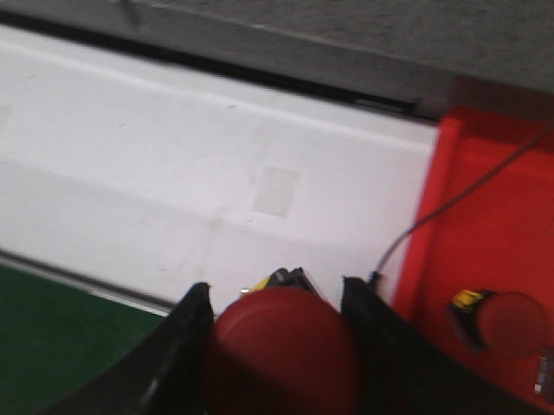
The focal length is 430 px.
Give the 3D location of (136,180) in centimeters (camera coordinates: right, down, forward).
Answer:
(-11.8, -1.5, 36.5)

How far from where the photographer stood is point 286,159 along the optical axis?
357 millimetres

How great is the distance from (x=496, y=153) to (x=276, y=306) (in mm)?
307

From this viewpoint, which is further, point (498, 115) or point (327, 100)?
point (327, 100)

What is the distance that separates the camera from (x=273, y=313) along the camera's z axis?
90mm

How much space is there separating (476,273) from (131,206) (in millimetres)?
278

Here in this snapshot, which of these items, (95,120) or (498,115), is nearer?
(498,115)

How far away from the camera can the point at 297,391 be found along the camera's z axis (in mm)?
85

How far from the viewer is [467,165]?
13.33 inches

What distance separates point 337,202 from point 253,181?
72mm

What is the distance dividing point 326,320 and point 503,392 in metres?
0.04

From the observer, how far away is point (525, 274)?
0.31 metres

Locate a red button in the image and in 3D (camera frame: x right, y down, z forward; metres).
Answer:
[285,350], at (0.002, 0.031, 0.087)

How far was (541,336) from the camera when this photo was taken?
0.24 metres

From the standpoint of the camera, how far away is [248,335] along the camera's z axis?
0.09 meters

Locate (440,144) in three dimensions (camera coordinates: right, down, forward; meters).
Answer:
(0.123, -0.039, 0.317)

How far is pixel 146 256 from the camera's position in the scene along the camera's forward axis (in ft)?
1.14

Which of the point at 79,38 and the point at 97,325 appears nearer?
the point at 97,325
